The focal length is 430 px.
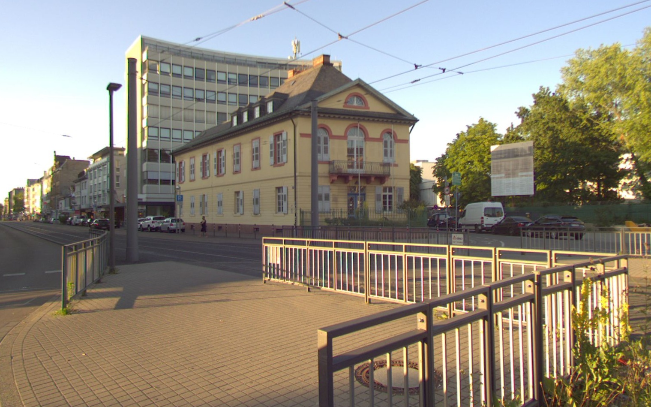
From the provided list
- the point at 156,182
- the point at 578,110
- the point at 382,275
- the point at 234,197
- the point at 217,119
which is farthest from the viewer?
the point at 217,119

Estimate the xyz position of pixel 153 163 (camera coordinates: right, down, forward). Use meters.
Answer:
(-25.39, -5.77, 61.63)

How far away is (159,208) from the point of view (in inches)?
2448

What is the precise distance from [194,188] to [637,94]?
47.6 metres

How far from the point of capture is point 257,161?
3551 cm

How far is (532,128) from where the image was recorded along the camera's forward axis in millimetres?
57532

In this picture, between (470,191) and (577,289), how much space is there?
6727 cm

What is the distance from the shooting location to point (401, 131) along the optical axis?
34.4 metres

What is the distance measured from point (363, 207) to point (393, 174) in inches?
140

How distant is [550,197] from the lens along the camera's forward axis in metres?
55.5

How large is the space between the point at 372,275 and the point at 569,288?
4074 mm

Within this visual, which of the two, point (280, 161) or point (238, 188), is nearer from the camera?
point (280, 161)

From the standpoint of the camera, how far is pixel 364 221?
27.2 m

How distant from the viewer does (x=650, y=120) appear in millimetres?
45558

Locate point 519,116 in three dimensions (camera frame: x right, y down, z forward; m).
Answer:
(26.18, -11.48, 59.40)

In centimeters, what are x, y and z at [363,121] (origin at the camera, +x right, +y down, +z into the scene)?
(286, -615, 3296)

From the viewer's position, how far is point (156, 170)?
61.7m

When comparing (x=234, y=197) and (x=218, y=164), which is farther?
(x=218, y=164)

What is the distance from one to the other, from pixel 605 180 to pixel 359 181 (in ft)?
130

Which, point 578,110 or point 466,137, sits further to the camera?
point 466,137

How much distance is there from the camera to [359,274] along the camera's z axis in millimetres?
10487

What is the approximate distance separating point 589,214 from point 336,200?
92.7ft

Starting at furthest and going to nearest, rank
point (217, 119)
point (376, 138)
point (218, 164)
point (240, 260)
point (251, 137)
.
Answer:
point (217, 119) → point (218, 164) → point (251, 137) → point (376, 138) → point (240, 260)
